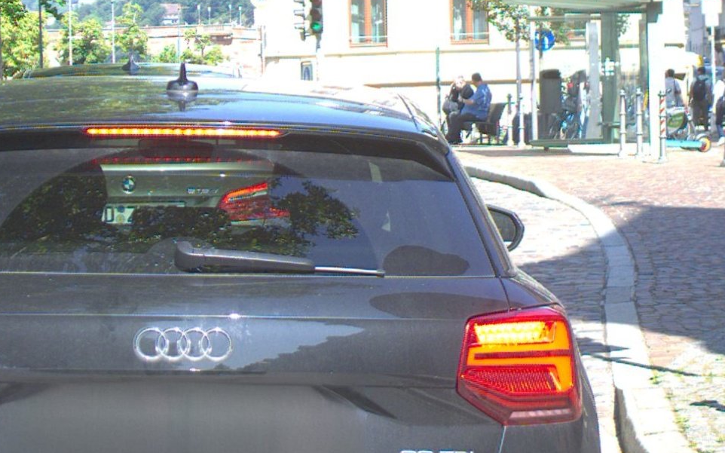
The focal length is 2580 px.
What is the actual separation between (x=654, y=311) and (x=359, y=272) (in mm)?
10080

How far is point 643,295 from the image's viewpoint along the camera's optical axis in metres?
16.1

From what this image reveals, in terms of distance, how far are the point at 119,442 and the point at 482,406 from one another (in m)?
0.70

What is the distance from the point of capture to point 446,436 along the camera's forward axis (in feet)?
16.9

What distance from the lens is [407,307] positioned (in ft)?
16.5

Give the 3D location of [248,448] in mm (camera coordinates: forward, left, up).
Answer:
(5109, 226, -436)

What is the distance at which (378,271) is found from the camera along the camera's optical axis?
213 inches

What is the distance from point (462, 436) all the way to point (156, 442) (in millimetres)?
599

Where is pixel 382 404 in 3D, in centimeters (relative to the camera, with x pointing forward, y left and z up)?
(496, -4, -34)

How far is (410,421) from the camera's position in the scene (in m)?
4.95

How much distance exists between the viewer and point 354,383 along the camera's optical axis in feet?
16.0

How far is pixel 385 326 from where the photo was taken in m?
5.01

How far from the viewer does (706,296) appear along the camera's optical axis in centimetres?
1603

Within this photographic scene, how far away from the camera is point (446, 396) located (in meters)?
5.13

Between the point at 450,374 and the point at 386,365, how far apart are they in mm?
217

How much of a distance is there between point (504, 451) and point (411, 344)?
295mm

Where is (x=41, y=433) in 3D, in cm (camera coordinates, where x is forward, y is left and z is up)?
(489, 61, -39)

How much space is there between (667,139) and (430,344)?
31.9m
